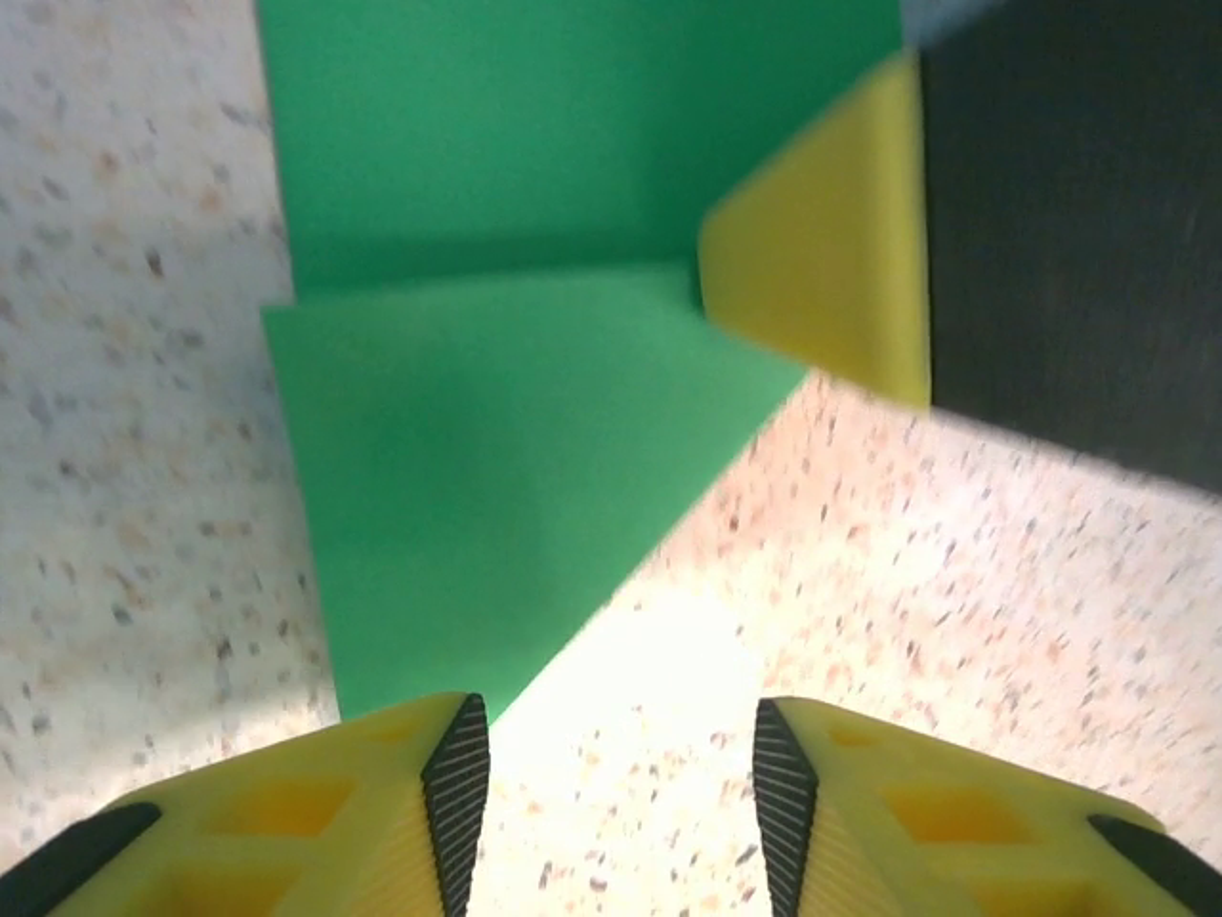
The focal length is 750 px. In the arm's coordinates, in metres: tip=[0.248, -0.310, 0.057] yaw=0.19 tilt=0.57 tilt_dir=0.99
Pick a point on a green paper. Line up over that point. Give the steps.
Green paper: at (506, 434)
Spot straight below the gripper: (540, 649)
Error right in the picture ≈ -0.005 m
Error up in the picture ≈ 0.036 m
Picture right, in the arm's axes = (cos(yaw), sin(yaw)) = (cos(0.19), sin(0.19)) = (0.982, 0.189)
Picture up, in the arm's axes = (-sin(yaw), cos(yaw)) = (-0.189, 0.982)
Move = error right × picture right + error up × picture up = -0.005 × (0.982, 0.189) + 0.036 × (-0.189, 0.982) = (-0.012, 0.034) m
Target = tip + move = (0.248, -0.310) + (-0.012, 0.034) = (0.236, -0.276) m
Distance to move = √((-0.012)² + 0.034²) = 0.036 m
Already lined up (within 0.02 m)? 0.036 ≥ 0.02, so no
